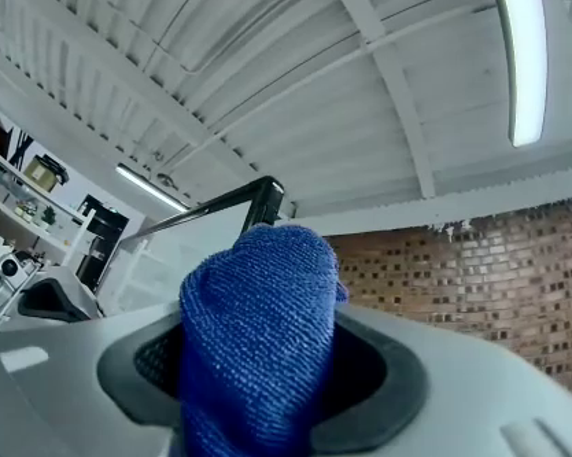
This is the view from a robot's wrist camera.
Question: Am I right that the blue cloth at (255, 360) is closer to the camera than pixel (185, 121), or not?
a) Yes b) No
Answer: a)

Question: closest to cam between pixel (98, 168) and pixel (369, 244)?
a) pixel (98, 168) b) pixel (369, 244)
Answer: b)

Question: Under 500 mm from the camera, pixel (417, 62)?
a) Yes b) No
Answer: b)

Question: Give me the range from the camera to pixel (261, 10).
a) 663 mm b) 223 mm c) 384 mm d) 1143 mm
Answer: a)

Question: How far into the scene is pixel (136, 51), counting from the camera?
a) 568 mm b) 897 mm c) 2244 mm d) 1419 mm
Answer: b)

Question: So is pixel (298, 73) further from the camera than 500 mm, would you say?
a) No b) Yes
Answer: b)

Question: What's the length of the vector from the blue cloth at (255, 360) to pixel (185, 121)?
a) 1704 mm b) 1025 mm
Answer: a)

